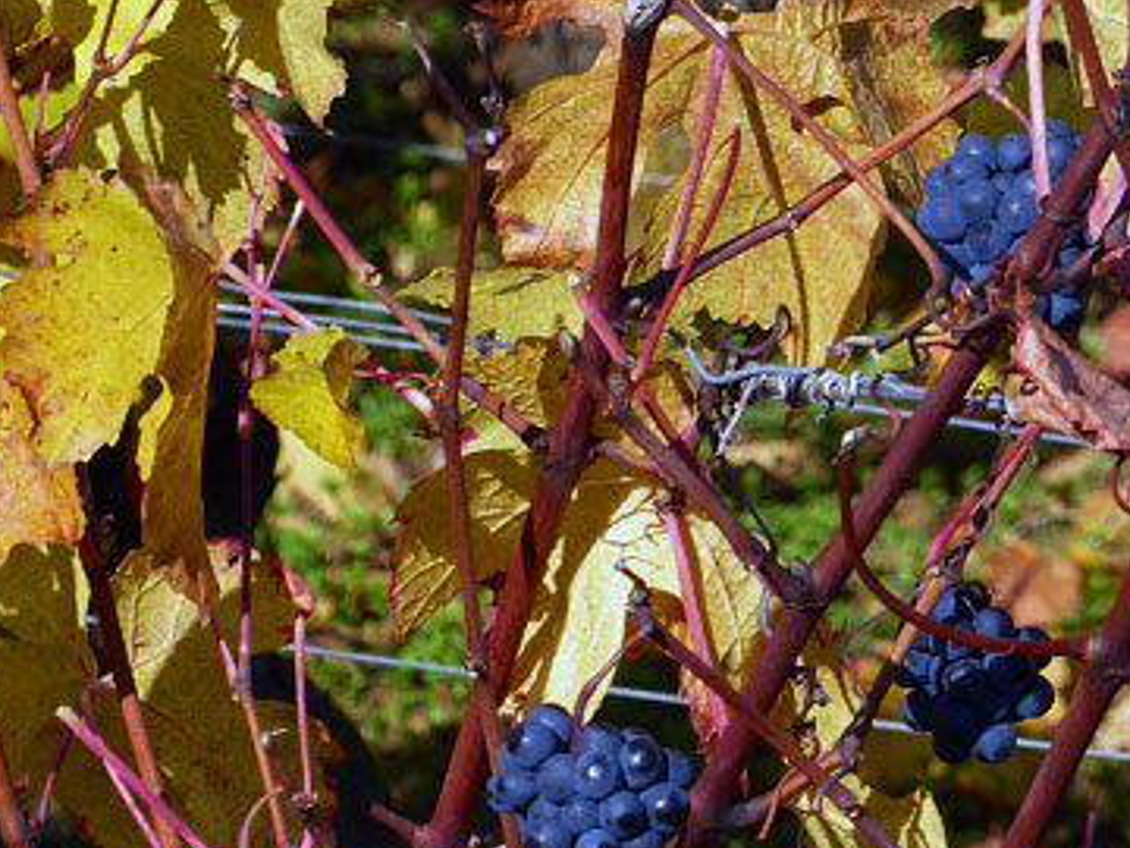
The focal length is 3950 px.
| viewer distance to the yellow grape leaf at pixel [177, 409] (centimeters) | 131.3 |
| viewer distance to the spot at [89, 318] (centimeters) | 126.4 |
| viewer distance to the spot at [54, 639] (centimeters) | 146.8 |
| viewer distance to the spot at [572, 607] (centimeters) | 134.6 |
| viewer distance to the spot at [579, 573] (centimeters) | 134.6 |
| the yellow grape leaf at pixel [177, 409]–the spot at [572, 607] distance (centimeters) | 15.2 |
